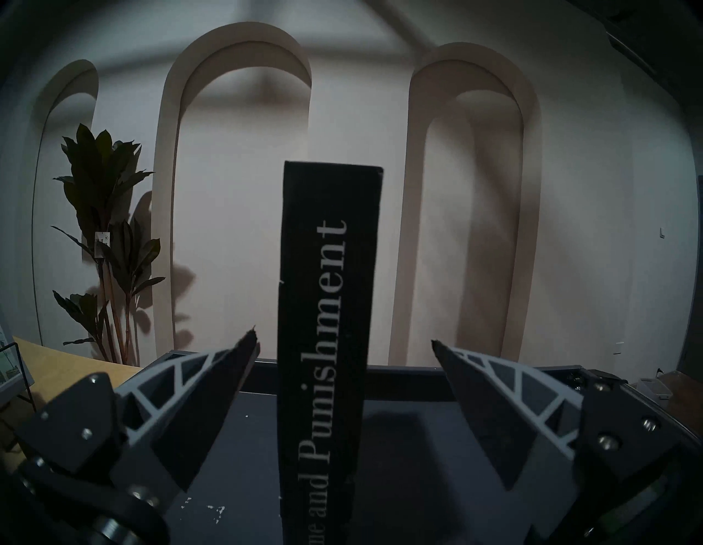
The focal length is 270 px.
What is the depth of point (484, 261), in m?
1.58
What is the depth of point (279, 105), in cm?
141.6
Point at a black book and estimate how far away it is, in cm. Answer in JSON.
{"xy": [330, 201], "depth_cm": 10.5}
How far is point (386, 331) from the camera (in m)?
1.41
